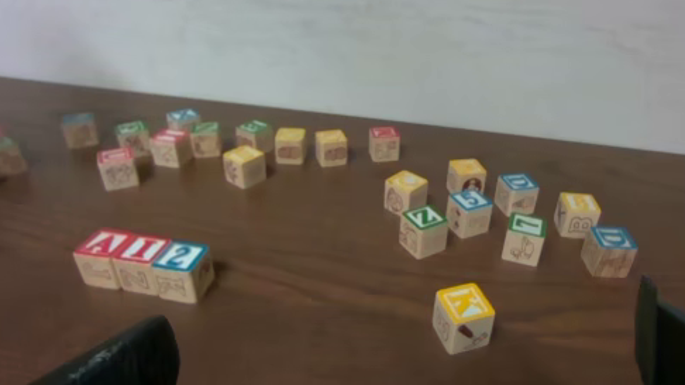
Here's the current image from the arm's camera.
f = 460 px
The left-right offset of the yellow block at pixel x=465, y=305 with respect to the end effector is 44mm to the right.
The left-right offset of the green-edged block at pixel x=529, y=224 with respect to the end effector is 108mm to the right.
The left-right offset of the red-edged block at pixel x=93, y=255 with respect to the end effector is 216mm to the left.
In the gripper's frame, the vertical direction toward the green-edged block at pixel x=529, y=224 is down.
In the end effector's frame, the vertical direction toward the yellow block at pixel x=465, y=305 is down.
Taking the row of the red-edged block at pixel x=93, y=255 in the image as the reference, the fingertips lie below it.
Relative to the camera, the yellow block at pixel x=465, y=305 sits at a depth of 298mm.
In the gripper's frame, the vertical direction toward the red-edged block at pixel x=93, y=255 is down.
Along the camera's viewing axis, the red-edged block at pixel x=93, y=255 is 321mm out.
